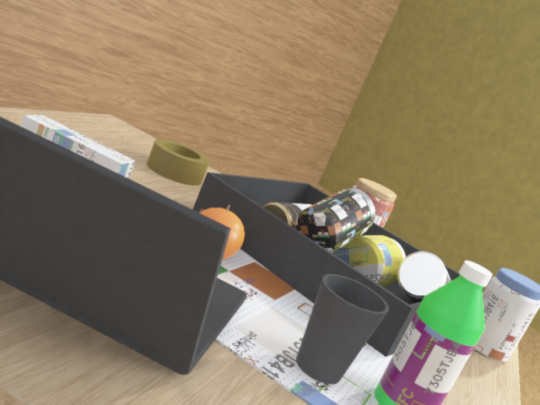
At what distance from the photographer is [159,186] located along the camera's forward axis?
103.7 centimetres

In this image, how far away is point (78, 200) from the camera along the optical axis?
1.449ft

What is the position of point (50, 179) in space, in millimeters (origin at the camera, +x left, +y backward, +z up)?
(167, -439, 18)

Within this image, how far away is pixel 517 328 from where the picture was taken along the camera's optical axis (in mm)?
876

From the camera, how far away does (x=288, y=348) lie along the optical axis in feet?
2.18

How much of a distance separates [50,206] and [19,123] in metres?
0.67

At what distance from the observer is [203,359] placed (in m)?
0.58

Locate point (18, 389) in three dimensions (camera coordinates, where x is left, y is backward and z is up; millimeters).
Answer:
(191, -440, -142)

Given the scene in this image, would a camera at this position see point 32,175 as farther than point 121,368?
No

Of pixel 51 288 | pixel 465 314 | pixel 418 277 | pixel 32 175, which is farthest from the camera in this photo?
pixel 418 277

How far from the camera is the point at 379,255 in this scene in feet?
2.92

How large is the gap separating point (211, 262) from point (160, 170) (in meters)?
0.70

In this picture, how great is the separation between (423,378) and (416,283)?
0.29 m

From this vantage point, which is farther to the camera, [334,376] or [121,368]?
[334,376]

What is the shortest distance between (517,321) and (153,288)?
62.4 cm

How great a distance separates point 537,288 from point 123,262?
67.1 cm

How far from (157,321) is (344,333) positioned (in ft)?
0.67

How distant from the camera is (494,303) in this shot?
2.900 feet

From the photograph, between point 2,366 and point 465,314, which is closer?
point 2,366

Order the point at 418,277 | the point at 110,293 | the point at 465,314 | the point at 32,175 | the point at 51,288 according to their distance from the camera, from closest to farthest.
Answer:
the point at 32,175, the point at 110,293, the point at 51,288, the point at 465,314, the point at 418,277

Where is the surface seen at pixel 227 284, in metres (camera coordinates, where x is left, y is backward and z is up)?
(0.054, -0.729, -0.104)

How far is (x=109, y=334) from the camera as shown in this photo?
54.2 cm

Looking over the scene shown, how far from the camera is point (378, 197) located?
1120 millimetres
